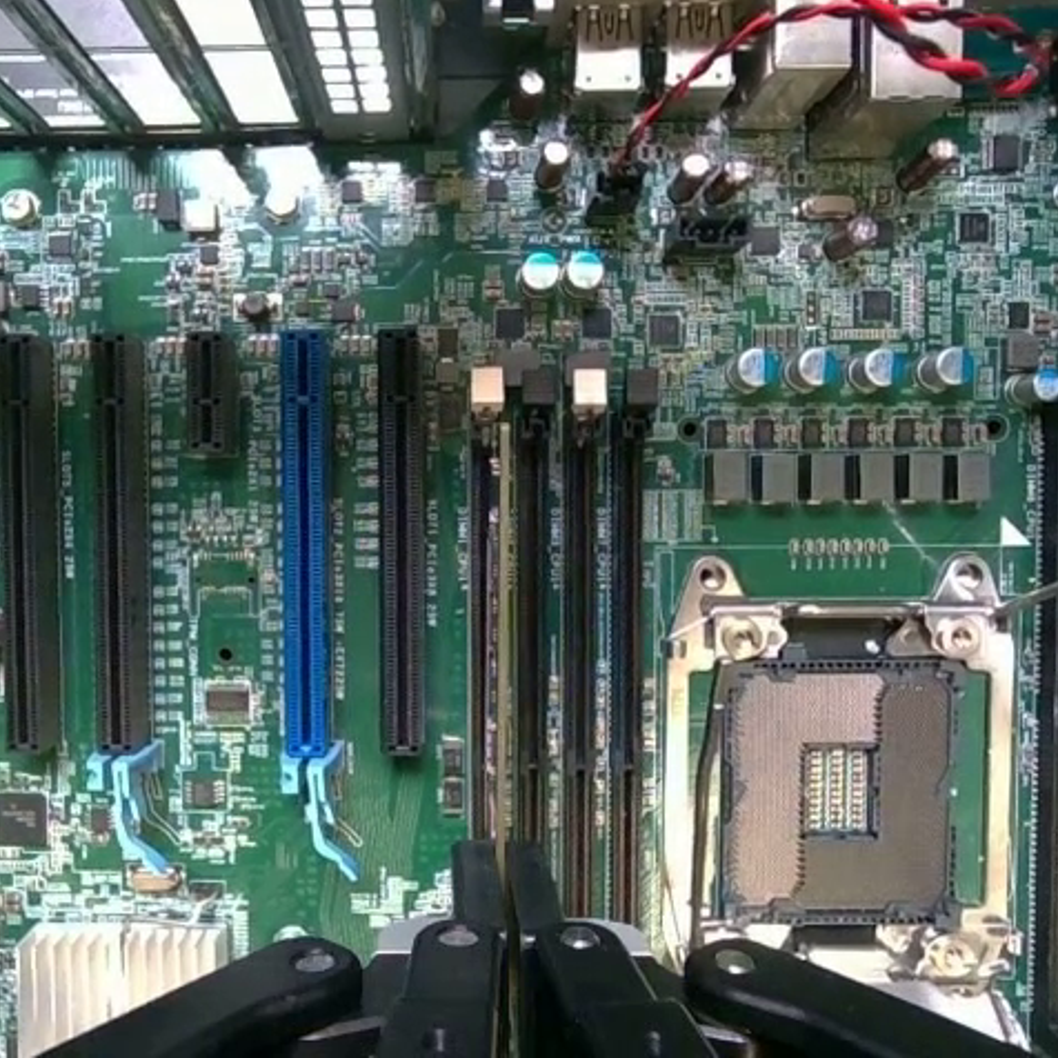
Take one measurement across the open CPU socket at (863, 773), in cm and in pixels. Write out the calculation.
True size ≈ 7.8 cm
Endpoints: (665, 773), (1014, 773)
Size in pixels = 1014 - 665 = 349 px
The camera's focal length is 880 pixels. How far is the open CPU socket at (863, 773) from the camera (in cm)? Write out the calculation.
Distance from the camera = focal length * true size / size in pixels = 880 * 7.8 / 349 = 19.7 cm
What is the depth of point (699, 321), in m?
0.191
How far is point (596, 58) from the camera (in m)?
0.174
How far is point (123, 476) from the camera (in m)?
0.190
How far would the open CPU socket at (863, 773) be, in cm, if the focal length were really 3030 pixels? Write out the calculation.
Distance from the camera = focal length * true size / size in pixels = 3030 * 7.8 / 349 = 67.7 cm
